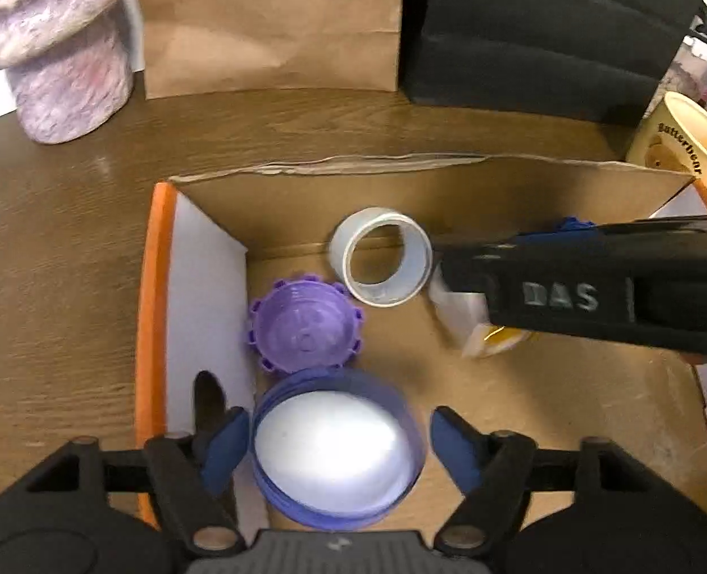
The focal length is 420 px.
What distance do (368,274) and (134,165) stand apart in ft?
0.617

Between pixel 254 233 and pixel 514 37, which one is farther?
pixel 514 37

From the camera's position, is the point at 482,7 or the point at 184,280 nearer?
the point at 184,280

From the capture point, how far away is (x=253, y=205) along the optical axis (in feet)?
0.643

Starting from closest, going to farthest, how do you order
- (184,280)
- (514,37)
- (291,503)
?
(291,503)
(184,280)
(514,37)

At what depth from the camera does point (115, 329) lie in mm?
208

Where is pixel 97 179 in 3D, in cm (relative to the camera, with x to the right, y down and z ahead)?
(-18.4, -8.1, 26.1)

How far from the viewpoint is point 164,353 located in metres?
0.136

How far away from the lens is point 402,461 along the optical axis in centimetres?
14.1

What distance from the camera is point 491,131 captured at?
313 mm

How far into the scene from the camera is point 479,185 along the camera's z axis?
0.208m

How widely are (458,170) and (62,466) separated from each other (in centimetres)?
19.6

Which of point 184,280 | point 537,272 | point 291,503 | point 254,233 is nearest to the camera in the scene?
point 537,272

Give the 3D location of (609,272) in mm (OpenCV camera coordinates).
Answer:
(60, -4, 86)

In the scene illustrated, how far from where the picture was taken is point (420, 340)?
0.216 m

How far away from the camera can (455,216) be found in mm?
230

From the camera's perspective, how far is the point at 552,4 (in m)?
0.240

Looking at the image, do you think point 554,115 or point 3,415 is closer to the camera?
point 3,415

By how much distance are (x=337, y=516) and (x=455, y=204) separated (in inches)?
6.43

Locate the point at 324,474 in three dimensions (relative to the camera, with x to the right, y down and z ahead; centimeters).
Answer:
(-1.0, 6.5, 13.8)

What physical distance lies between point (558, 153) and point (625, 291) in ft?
0.902

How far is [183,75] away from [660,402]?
0.421 m

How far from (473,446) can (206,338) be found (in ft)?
0.369
